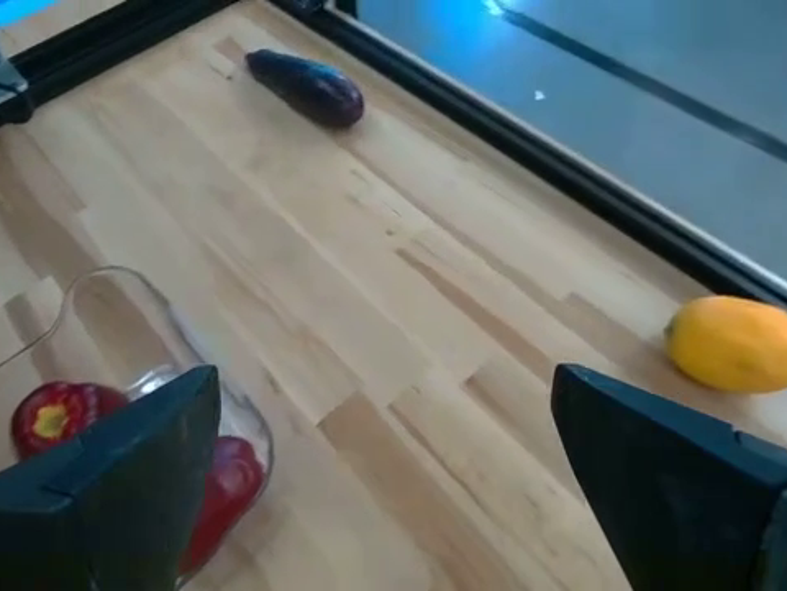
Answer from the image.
In an image editor, if I drag the gripper horizontally until it overlaps the loose lemon, which direction, left or right, do I drag? Format: JSON
Answer: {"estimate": "right"}
If the camera were focused on the loose lemon, would switching to the eggplant mean focusing farther away? Format: JSON
Answer: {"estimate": "yes"}
Which side edge of the image does the loose lemon manage to be nearer to than the eggplant, left or right? Format: JSON
Answer: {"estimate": "right"}
If a point cloud filter discards everything beyond a cutoff distance, which of the eggplant or the loose lemon could survive while the other is cut? Format: JSON
Answer: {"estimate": "the loose lemon"}
If rows were numbered upward starting from the bottom edge, which of the eggplant or the loose lemon would be in a lower-numbered row? Format: JSON
Answer: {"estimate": "the loose lemon"}
